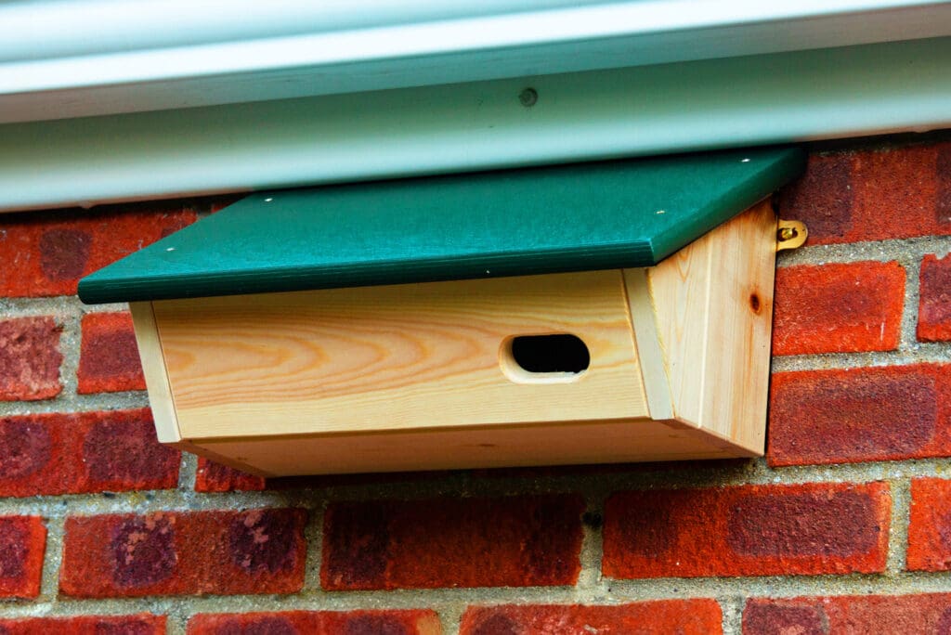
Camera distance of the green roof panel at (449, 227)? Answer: Measured from the camera, the green roof panel at (449, 227) is 144 cm away.
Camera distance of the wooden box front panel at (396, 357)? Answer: Measured from the camera, the wooden box front panel at (396, 357) is 143 cm away.
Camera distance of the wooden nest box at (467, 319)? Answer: Measured from the camera, the wooden nest box at (467, 319) is 141 cm away.
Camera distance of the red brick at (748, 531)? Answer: Measured from the camera, the red brick at (748, 531) is 156 cm away.
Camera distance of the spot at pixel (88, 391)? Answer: Measured from the camera, the spot at pixel (88, 391) is 172 cm away.
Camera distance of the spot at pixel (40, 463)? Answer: Measured from the camera, the spot at pixel (40, 463) is 173 cm away.
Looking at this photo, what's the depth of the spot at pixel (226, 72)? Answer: Measured from the camera, the spot at pixel (226, 72) is 154 cm away.
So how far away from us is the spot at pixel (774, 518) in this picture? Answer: From the viewpoint of this photo, the spot at pixel (774, 518) is 156 cm away.
